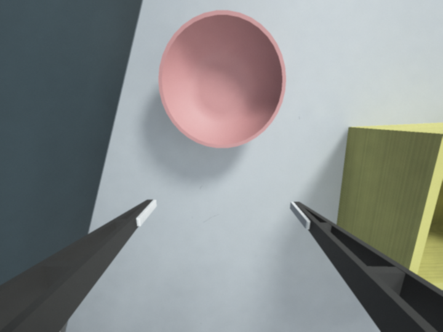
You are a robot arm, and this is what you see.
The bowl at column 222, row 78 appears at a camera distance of 176 mm.
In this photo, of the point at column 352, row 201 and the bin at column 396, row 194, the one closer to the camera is the bin at column 396, row 194.
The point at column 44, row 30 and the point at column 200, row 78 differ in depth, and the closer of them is the point at column 200, row 78.
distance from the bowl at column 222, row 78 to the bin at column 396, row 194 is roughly 170 mm
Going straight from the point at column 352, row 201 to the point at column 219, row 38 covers 200 mm.
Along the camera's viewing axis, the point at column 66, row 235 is 398 mm out.
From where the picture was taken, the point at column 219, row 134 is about 178 mm away.
